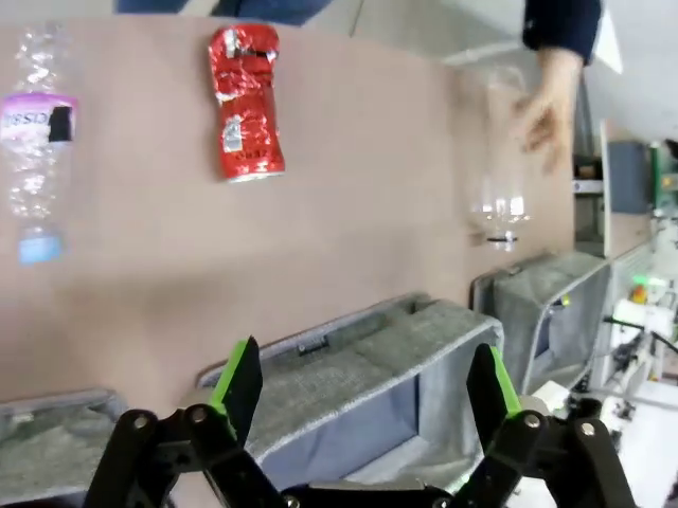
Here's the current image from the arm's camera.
1. how far away is pixel (549, 474) from the camera in this shot
In cm, please.
8.5
2. Pixel (255, 92) is how far from the camera (cm)?
26.5
3. Judging by depth only, is pixel (397, 90) nearer to the viewer than pixel (81, 383)? Answer yes or no.
No
4. Which is more close to camera, pixel (291, 28) or pixel (302, 481)?
pixel (291, 28)
